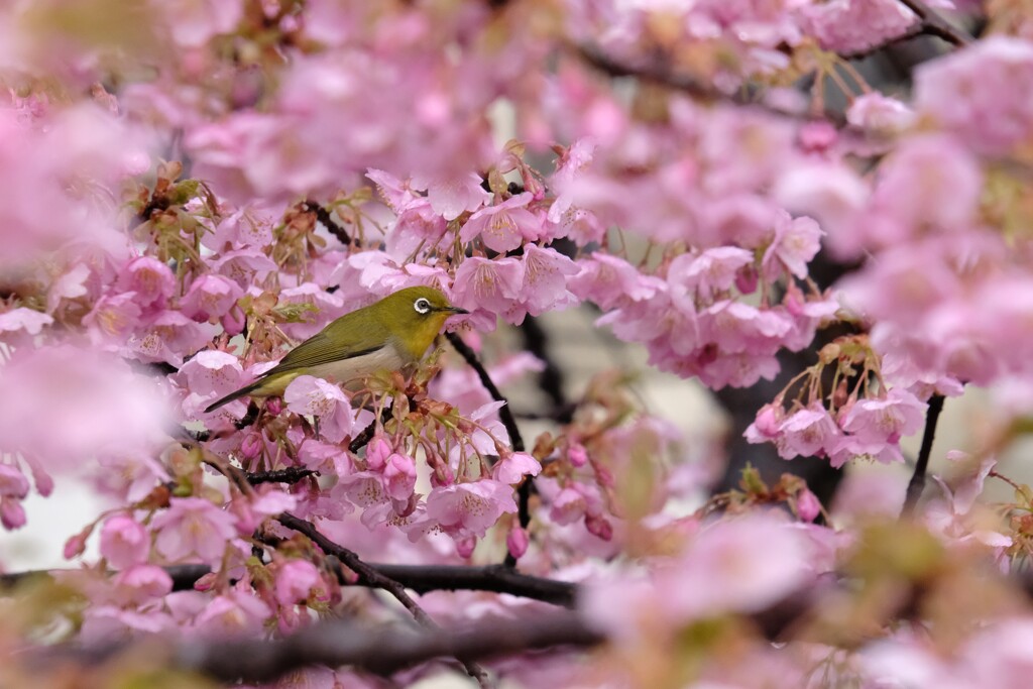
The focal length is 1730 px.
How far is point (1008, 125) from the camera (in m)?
0.436
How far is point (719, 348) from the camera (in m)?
0.700
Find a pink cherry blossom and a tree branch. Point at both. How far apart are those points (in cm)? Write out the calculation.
Pink cherry blossom: at (610, 281), depth ≈ 66.7 cm
Tree branch: at (505, 422), depth ≈ 68.6 cm
Difference across the image ≈ 6.9 cm
Depth difference = 68.6 - 66.7 = 1.9 cm
Distance = √(difference across the image² + depth difference²) = √(6.9² + 1.9²) = 7.2 cm
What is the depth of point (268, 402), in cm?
62.5
